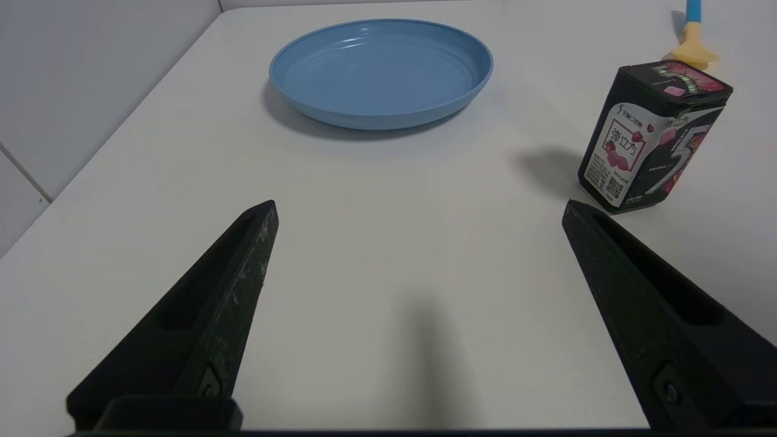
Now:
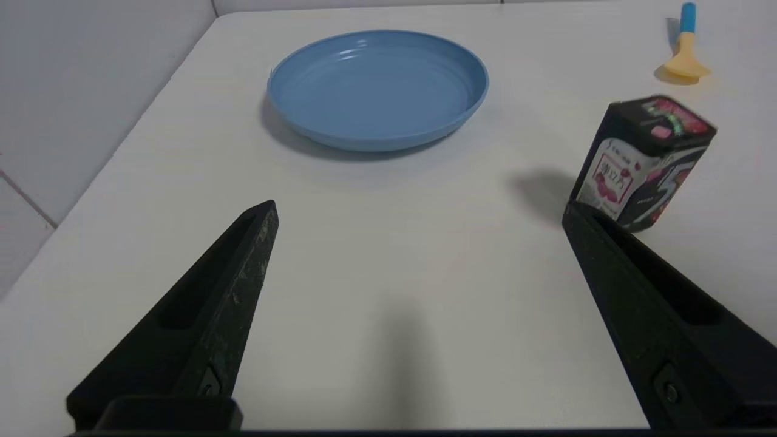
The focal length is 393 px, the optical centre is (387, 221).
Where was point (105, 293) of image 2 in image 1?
[99, 264]
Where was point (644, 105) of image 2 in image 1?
[655, 68]
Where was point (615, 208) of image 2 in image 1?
[627, 176]
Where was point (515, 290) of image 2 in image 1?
[524, 261]
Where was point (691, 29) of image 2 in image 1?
[697, 19]
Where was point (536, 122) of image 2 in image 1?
[542, 104]
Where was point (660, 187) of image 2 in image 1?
[674, 152]
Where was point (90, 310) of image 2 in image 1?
[83, 280]
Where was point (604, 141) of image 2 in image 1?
[614, 107]
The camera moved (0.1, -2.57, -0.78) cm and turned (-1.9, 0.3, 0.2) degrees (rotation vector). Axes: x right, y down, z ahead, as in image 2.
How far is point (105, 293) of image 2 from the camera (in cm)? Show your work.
Same point in image 1: (99, 264)
Lens distortion: small
With the camera's turn undone = (99, 264) rotated by (1.9, -0.3, -0.2) degrees = (97, 252)
Disparity in y = 252 - 293 = -41 px
Pixels from centre = 252 - 221 = 31 px
Depth = (focal length * move down - pixels from centre * move ahead) / disparity = (393 * (-2.57) - 31 * (-0.78)) / (-41) = (-1010.01 - (-24.18)) / (-41) = -985.83 / (-41) = 24.0 cm
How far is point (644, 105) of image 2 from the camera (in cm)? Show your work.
Same point in image 1: (655, 68)
Lens distortion: small
With the camera's turn undone = (655, 68) rotated by (1.9, -0.3, -0.2) degrees = (655, 52)
Disparity in y = 52 - 105 = -53 px
Pixels from centre = 52 - 221 = -169 px
Depth = (focal length * move down - pixels from centre * move ahead) / disparity = (393 * (-2.57) - (-169) * (-0.78)) / (-53) = (-1010.01 - 131.82) / (-53) = -1141.83 / (-53) = 21.5 cm
